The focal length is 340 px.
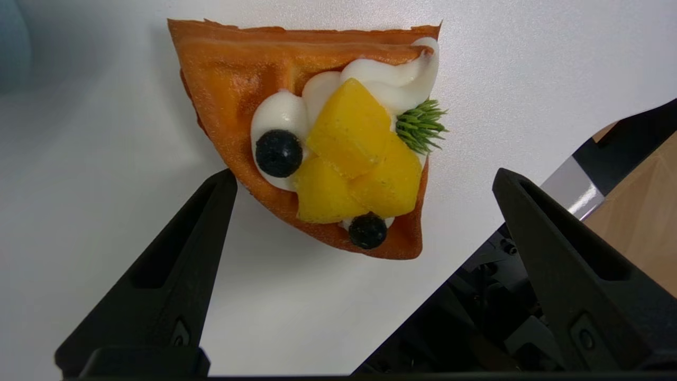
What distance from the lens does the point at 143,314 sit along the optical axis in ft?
0.22

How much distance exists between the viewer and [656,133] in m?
0.30

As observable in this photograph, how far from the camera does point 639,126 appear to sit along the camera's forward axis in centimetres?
29.6

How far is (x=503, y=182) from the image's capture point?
0.11 m

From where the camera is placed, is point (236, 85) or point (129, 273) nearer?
point (129, 273)

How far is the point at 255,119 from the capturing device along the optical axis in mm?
96

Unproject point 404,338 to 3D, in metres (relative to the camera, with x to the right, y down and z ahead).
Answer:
(0.054, 0.127, 0.302)

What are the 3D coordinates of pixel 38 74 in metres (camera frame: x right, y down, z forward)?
(-0.102, -0.040, 0.113)

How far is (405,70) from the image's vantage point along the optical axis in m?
0.10

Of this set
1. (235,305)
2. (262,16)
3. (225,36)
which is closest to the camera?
(225,36)

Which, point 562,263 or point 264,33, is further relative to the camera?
point 264,33

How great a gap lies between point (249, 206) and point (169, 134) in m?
0.04

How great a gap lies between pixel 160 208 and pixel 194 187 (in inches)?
0.64

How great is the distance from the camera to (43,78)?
11.4cm

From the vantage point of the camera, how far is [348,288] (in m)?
0.17

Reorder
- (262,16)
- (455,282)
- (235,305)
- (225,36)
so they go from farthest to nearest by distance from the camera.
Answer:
(455,282) > (235,305) > (262,16) > (225,36)

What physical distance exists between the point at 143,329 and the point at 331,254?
0.10 metres

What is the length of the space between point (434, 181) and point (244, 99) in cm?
9.5

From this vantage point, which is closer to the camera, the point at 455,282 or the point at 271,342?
the point at 271,342

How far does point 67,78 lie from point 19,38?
0.01 metres

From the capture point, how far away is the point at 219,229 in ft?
0.34

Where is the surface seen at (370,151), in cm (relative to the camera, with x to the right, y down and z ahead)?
(0.7, -1.2, 9.1)

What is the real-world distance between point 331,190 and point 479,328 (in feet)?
0.96
